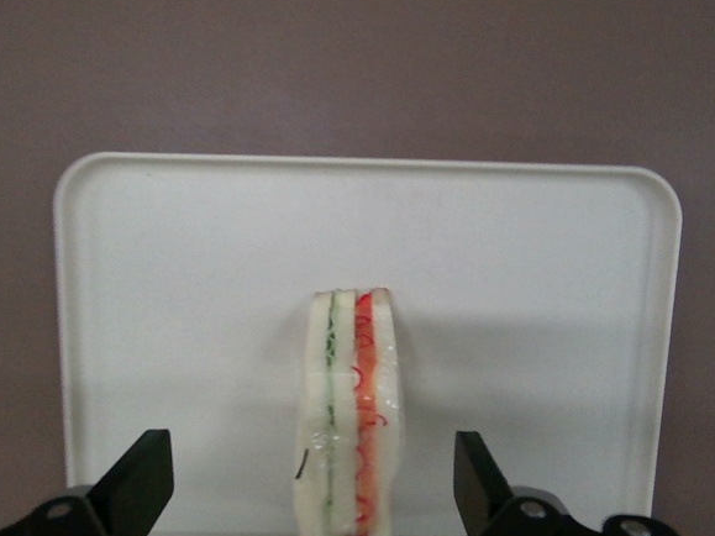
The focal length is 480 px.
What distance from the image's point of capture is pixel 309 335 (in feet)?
0.897

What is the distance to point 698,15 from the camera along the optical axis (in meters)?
0.291

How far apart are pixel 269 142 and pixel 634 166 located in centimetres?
22.3

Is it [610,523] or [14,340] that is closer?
[610,523]

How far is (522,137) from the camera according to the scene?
29.4 centimetres

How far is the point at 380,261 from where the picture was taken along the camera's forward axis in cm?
29.7

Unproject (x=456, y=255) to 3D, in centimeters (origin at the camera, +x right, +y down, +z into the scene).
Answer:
(6.1, -0.8, 29.8)

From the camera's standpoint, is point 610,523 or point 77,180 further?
point 77,180

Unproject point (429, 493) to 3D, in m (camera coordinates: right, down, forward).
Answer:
(0.047, 0.148, 0.309)

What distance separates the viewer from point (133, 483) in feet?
0.391

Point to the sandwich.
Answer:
(352, 426)

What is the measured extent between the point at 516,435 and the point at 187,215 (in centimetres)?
25.1

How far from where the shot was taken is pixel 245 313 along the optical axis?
0.298 metres

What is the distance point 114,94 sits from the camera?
0.288m

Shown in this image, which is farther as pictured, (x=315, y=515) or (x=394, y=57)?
(x=394, y=57)

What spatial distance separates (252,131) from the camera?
0.956ft

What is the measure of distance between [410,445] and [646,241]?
0.196 metres

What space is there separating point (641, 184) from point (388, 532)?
25.0cm
